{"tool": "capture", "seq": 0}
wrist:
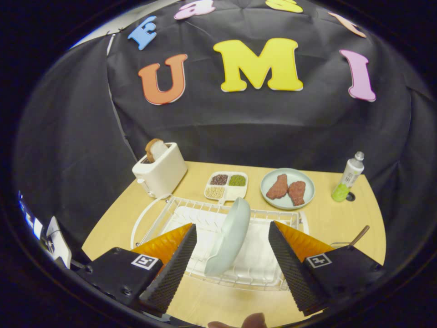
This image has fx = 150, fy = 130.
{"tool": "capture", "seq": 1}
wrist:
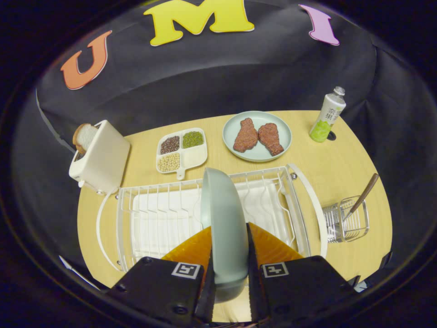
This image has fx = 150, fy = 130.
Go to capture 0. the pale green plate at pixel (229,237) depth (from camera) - 0.201 meters
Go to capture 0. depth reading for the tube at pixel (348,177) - 0.316 meters
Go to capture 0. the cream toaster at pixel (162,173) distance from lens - 0.509 meters
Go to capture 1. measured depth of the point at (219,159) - 0.409 meters
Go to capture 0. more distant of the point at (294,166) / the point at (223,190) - the point at (294,166)
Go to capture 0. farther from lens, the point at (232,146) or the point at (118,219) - the point at (232,146)
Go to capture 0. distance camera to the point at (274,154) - 0.691 meters
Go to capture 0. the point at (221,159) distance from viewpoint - 0.803 meters
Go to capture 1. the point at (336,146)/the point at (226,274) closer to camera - the point at (226,274)
